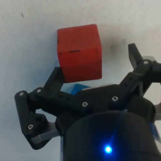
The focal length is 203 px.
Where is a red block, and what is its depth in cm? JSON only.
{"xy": [79, 53], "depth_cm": 21.3}
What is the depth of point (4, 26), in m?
0.25
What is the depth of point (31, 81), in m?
0.32
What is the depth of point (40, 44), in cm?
27.1
